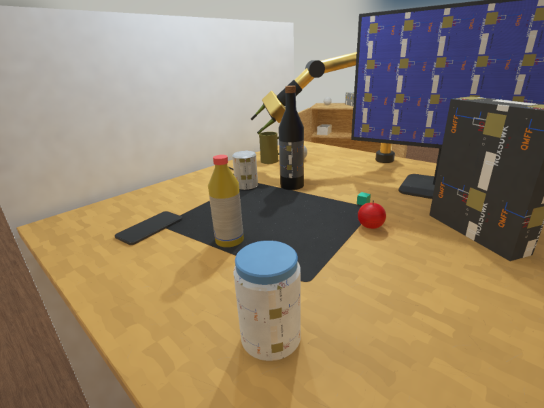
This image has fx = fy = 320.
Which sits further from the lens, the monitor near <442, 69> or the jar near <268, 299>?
monitor

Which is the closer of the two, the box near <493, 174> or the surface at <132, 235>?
box near <493, 174>

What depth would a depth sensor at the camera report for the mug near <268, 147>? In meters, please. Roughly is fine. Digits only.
1.21

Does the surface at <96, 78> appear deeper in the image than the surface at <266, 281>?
Yes.

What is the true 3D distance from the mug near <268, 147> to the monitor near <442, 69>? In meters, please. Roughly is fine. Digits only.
0.61

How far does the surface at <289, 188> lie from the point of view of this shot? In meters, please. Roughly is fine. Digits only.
0.99

